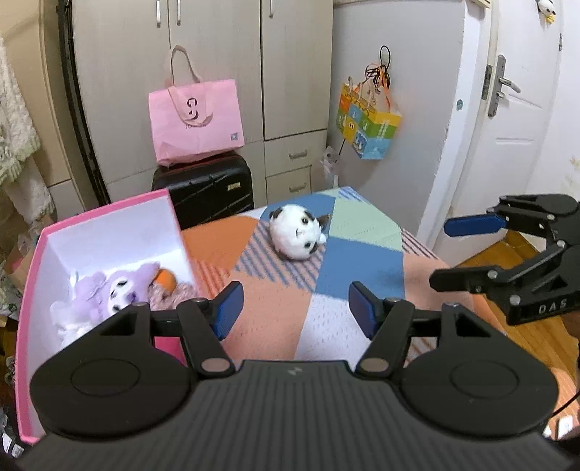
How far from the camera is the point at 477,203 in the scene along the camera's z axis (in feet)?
3.144

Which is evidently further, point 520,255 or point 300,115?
point 520,255

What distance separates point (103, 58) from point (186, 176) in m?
0.548

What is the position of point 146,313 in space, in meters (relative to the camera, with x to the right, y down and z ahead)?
(-0.053, 0.032, 0.084)

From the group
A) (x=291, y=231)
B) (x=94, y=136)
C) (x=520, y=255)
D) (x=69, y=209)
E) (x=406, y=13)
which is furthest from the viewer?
(x=520, y=255)

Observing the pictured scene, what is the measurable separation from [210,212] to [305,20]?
883 millimetres

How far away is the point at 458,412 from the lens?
3.8 centimetres

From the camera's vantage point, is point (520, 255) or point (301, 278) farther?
point (520, 255)

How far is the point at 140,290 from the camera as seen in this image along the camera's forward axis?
0.267 meters

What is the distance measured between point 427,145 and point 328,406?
0.907 meters

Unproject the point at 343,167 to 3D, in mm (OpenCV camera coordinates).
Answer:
(249, -279, 1293)

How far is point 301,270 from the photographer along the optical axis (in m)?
0.381

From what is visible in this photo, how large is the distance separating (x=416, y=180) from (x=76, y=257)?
0.975 m

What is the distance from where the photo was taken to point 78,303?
8.85 inches

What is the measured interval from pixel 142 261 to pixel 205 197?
1.810 feet

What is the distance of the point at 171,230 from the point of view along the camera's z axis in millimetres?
372

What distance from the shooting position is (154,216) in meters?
0.344

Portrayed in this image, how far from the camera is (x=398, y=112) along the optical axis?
84.7cm

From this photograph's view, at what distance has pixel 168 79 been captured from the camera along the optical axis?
2.605ft

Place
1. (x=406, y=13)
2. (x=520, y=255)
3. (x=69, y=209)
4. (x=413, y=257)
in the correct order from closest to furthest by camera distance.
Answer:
(x=413, y=257) → (x=406, y=13) → (x=69, y=209) → (x=520, y=255)

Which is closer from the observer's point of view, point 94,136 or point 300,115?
point 94,136

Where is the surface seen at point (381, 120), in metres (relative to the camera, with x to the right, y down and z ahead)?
(0.298, -0.351, 0.833)

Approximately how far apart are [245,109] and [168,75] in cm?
35.2
